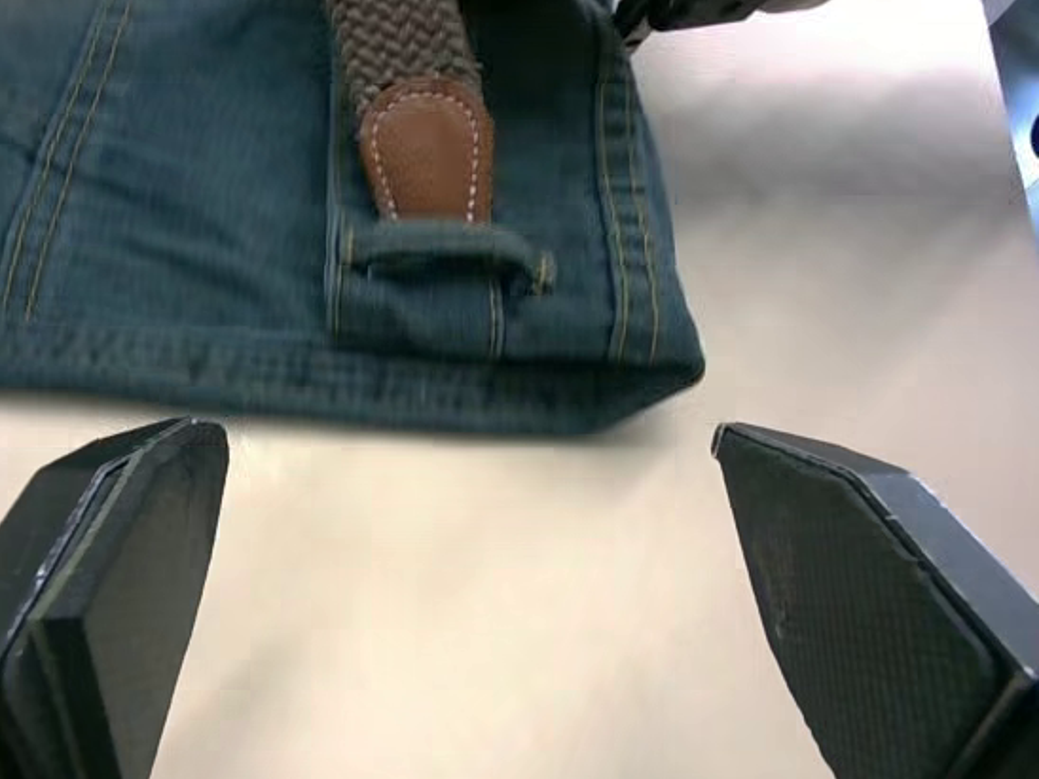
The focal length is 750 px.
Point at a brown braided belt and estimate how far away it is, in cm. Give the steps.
Position in the image: (408, 61)
Endpoints: (353, 103), (478, 74)
Apparent size = sqrt((478 - 353)^2 + (103 - 74)^2) = 128 px
True size ≈ 3.0 cm
Distance = focal length * true size / apparent size = 750 * 3.0 / 128 = 17.6 cm
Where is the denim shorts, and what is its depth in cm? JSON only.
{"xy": [97, 188], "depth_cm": 19.1}
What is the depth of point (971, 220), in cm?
25.4
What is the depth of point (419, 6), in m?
0.177
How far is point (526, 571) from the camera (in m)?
0.166
